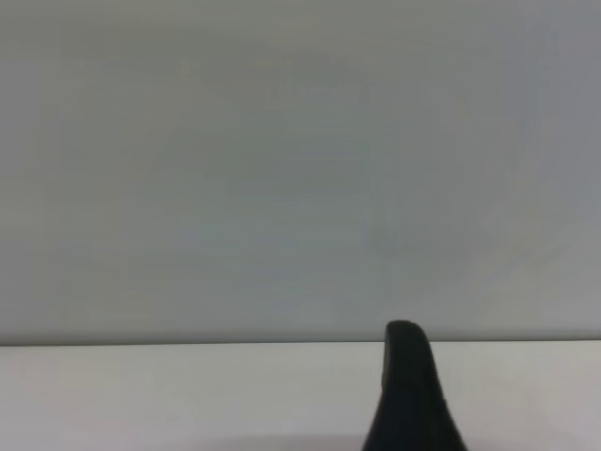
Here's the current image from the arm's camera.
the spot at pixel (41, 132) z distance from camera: 0.399m
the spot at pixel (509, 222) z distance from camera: 0.503m
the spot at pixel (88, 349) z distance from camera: 0.486m
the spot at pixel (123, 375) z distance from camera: 0.478m
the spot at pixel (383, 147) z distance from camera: 0.440m
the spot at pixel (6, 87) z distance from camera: 0.378m
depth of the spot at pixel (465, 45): 0.402m
